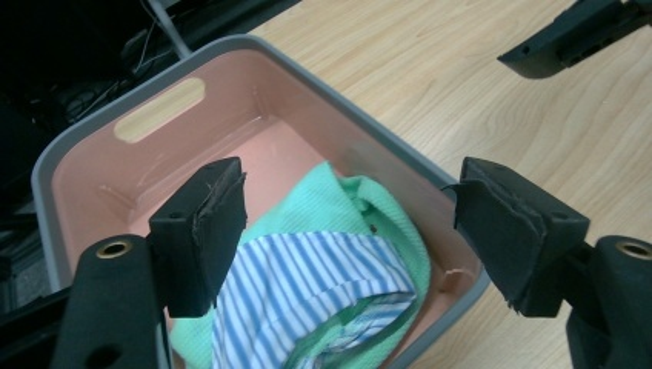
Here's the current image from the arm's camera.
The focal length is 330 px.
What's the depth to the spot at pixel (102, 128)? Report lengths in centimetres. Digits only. 26.2
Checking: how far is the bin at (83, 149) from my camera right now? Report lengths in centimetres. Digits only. 26.0
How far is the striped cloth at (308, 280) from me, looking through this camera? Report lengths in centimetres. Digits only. 21.5
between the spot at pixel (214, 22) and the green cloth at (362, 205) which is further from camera spot at pixel (214, 22)
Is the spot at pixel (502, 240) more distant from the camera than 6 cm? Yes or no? yes
